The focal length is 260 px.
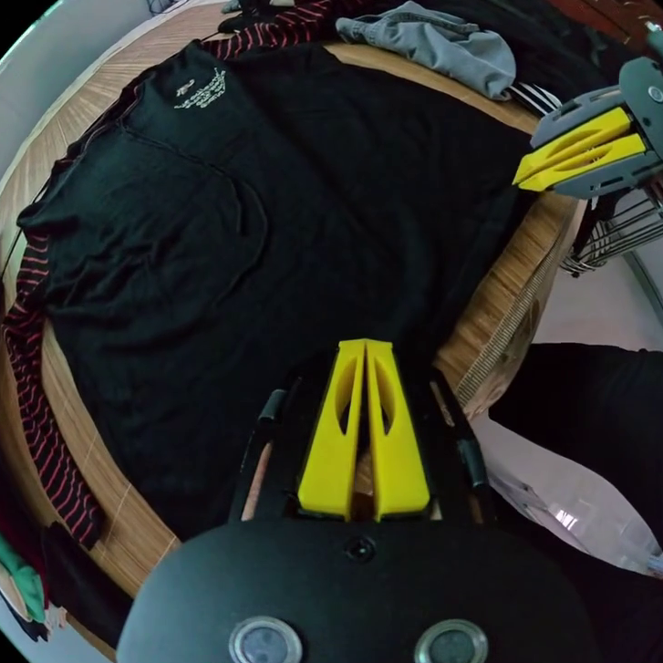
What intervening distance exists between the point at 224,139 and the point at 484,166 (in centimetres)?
25.2

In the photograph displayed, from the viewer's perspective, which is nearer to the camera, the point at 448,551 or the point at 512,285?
the point at 448,551

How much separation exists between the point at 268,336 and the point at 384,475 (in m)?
0.138

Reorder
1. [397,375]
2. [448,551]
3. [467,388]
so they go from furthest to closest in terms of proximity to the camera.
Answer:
1. [467,388]
2. [397,375]
3. [448,551]

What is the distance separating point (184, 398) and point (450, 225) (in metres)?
0.246

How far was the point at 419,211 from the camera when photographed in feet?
0.584

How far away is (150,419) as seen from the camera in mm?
183

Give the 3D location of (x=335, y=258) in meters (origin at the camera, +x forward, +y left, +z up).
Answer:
(0.183, -0.002, 0.053)

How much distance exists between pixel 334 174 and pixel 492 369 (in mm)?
200

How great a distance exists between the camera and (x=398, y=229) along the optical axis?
0.179m

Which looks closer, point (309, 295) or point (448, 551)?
point (448, 551)

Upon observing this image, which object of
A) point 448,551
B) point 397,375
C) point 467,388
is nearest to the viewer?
point 448,551

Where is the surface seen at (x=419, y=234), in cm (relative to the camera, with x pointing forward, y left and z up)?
(17.5, -6.4, 7.2)

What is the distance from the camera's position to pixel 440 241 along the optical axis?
174 mm

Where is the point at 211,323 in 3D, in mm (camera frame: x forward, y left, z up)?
(189, 94, 7)

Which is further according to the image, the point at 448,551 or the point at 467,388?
the point at 467,388

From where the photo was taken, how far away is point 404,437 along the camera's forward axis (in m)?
0.073

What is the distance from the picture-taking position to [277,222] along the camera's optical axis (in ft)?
0.632

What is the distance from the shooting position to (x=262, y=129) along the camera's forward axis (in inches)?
8.07

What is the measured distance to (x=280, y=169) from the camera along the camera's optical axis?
0.197m

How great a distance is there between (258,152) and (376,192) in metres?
0.119

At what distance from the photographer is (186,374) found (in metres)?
0.186

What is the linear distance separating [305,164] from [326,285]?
112 mm
